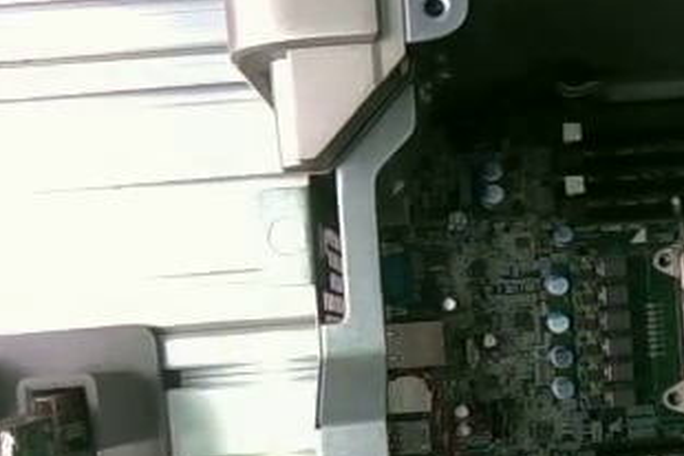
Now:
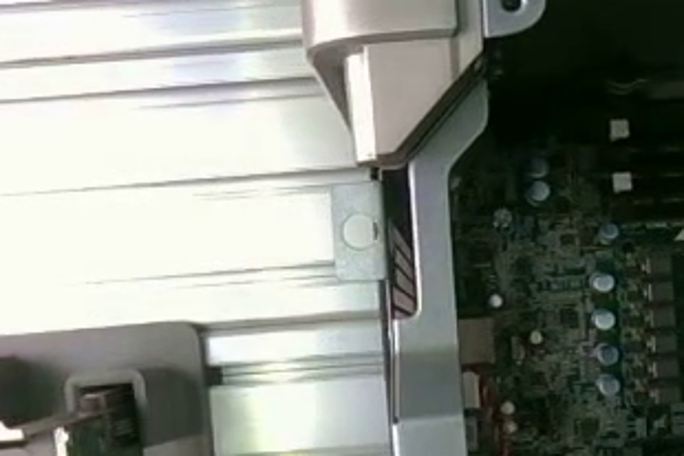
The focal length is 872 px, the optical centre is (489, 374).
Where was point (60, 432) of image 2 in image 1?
[6, 436]
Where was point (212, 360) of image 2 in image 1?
[170, 363]
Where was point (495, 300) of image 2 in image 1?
[448, 303]
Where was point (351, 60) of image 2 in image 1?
[276, 65]
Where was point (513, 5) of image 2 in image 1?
[436, 10]
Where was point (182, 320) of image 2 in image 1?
[138, 323]
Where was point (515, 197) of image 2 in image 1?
[470, 200]
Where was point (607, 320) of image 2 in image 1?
[562, 323]
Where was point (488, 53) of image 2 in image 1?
[419, 58]
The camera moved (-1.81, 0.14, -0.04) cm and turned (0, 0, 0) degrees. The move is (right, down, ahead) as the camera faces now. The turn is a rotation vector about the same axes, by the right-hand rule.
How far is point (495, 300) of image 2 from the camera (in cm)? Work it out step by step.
Same point in image 1: (448, 303)
Lens distortion: small
Corrected for the turn = (448, 303) rotated by (0, 0, 0) degrees = (448, 303)
Parallax in x = 448 - 495 = -47 px
Pixels from centre = 448 - 489 = -41 px
Depth = (focal length · move right - pixels from centre · move ahead) / parallax = (872 · (-1.81) - (-41) · (-0.04)) / (-47) = (-1578.32 - 1.64) / (-47) = -1579.96 / (-47) = 33.6 cm
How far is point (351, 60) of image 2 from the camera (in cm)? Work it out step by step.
Same point in image 1: (276, 65)
Lens distortion: small
Corrected for the turn = (276, 65) rotated by (0, 0, 0) degrees = (276, 65)
Parallax in x = 276 - 351 = -75 px
Pixels from centre = 276 - 489 = -213 px
Depth = (focal length · move right - pixels from centre · move ahead) / parallax = (872 · (-1.81) - (-213) · (-0.04)) / (-75) = (-1578.32 - 8.52) / (-75) = -1586.84 / (-75) = 21.2 cm
